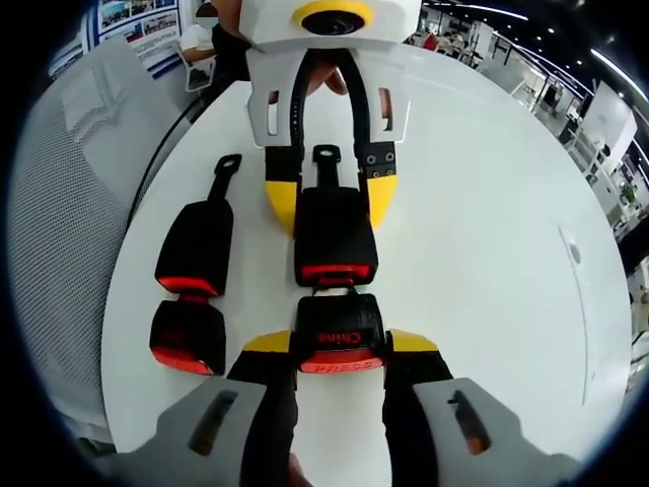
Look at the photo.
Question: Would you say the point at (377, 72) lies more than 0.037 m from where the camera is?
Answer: yep

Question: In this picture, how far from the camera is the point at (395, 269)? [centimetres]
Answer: Around 15.3 cm.

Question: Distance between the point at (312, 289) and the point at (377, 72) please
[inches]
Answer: 5.4 in

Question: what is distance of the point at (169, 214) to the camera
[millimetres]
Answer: The point at (169, 214) sits about 169 mm away.

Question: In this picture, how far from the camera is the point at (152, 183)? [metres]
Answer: Approximately 0.192 m.

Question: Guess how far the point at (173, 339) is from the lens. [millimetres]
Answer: The camera is 91 mm from the point at (173, 339).

